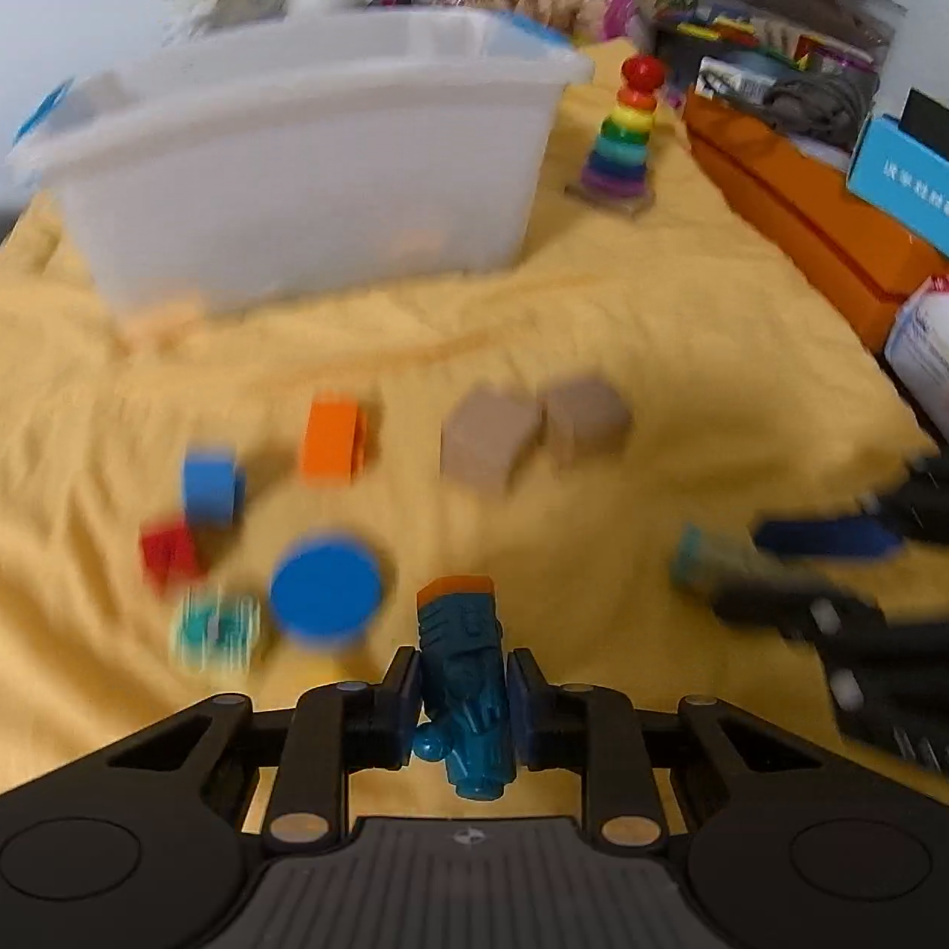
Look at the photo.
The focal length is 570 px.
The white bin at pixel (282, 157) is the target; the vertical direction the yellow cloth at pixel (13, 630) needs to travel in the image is up.
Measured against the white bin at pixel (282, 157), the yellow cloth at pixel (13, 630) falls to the left in the image.
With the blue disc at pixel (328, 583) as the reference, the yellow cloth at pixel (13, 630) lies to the left in the picture.
